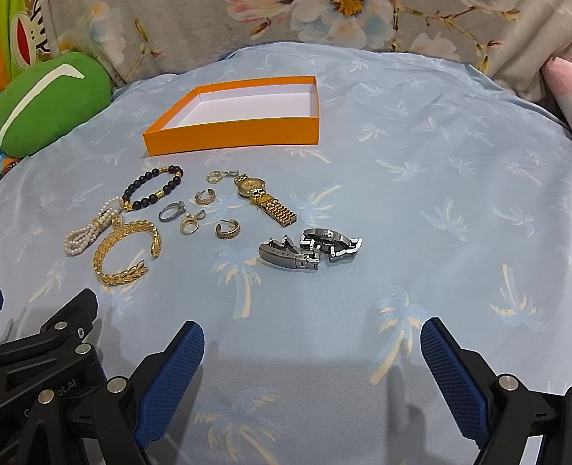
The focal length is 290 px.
> The spot at pixel (167, 266) — depth (cm)? Answer in JSON.
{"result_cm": 18.6}
> I'd like the distance from the camera to the spot at pixel (300, 159). Answer in cm. Answer in JSON.
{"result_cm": 27.8}
> What distance is the spot at pixel (543, 370) from the camera at (cm)? Answer in JSON.
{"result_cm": 10.1}
> Tell me how far into the scene the spot at pixel (295, 333) sits, measured from the camera. Answer in cm. Answer in JSON.
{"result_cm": 14.4}
